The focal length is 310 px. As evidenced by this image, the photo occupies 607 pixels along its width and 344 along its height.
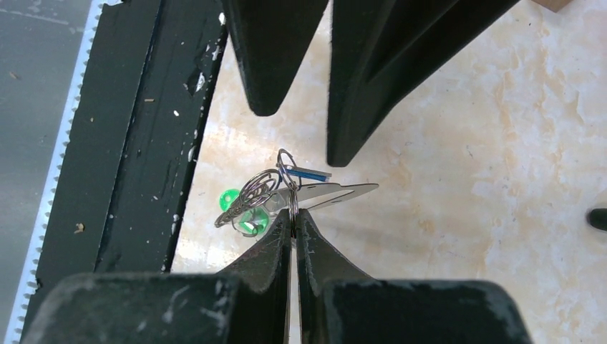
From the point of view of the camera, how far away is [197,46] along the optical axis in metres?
0.279

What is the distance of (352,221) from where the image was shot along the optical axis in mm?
266

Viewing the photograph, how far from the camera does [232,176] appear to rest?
0.275 metres

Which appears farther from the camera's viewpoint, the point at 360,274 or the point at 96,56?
the point at 96,56

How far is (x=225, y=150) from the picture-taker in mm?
276

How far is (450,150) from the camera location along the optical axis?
0.263 meters

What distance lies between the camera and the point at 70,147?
0.914 ft

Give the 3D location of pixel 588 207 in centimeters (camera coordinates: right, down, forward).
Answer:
(23.5, 2.7, 25.3)

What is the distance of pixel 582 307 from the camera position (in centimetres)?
25.1

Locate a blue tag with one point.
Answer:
(308, 173)

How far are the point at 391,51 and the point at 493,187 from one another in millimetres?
228

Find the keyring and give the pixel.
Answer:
(252, 195)

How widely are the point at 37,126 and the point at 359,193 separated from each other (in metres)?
0.301

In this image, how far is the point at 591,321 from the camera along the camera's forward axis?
0.821 ft

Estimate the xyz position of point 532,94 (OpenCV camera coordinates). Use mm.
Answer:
(194, -67, 260)

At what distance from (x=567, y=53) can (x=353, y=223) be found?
23.2cm

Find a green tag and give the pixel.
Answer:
(258, 218)

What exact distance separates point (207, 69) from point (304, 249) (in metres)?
0.235

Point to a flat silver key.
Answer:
(330, 188)

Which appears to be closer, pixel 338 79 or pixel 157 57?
pixel 338 79

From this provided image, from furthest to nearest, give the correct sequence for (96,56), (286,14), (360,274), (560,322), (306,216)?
(96,56), (560,322), (306,216), (286,14), (360,274)
